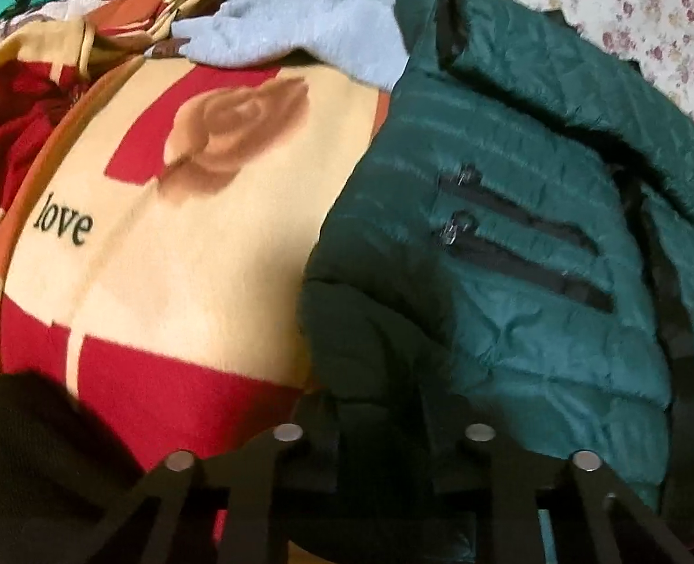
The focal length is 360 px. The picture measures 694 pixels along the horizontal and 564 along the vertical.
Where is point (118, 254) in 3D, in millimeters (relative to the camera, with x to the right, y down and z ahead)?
(-121, -14, 160)

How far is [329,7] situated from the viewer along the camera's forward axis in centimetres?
31.0

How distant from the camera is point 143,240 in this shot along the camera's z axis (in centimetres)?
16.6

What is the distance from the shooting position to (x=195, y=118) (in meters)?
0.22

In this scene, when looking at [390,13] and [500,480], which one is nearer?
[500,480]

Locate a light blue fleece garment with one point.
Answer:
(293, 25)

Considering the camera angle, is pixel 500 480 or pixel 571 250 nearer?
pixel 500 480

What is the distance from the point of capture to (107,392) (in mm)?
134

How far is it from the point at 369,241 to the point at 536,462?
0.11m

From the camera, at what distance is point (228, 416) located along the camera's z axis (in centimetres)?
13.3

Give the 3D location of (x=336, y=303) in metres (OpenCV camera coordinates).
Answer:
(-0.004, 0.008, 0.132)

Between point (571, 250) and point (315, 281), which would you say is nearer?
point (315, 281)

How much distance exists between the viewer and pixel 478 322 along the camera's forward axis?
0.14 meters

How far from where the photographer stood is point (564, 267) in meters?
0.17

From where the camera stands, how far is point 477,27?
21.9 cm

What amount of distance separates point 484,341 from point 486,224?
0.07m

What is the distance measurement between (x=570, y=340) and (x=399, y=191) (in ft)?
0.36

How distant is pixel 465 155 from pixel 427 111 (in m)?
0.05

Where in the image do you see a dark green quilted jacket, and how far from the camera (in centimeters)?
(524, 227), 17.9 centimeters
